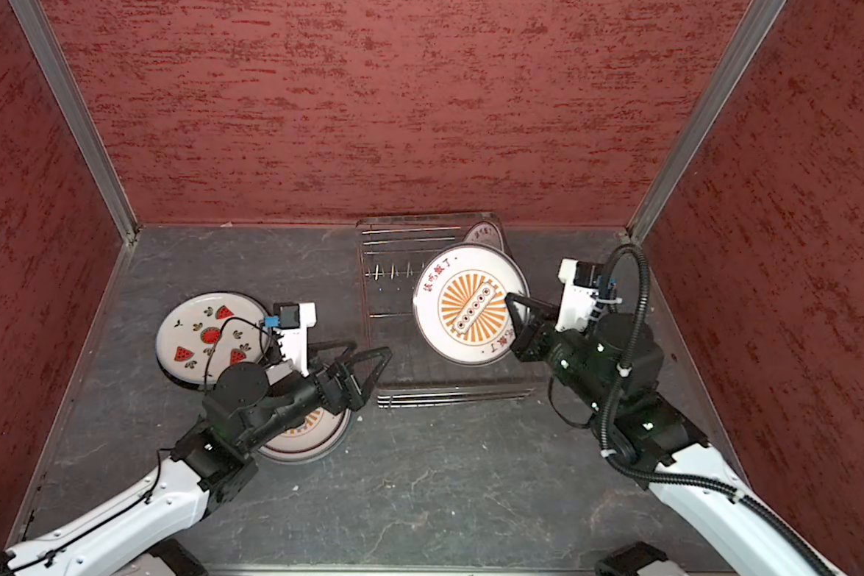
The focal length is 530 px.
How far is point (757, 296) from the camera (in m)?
0.913
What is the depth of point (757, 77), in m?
0.926
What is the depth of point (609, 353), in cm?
56.5
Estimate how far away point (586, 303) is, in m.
0.655
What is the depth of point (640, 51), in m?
0.958
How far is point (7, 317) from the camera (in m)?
0.853
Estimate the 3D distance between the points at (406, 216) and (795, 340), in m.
0.737
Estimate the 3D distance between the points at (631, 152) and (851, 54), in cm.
40.3
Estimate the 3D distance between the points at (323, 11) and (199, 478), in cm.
74.3
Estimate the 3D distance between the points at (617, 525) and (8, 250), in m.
1.056
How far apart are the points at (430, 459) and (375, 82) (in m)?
0.679
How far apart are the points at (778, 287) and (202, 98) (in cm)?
106.1
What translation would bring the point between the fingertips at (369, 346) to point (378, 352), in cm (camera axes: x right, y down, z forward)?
1.0, 0.1, -5.3
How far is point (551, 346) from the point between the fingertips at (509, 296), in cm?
11.5
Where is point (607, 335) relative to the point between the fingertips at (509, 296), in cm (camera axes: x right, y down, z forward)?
5.2, 3.4, -19.2
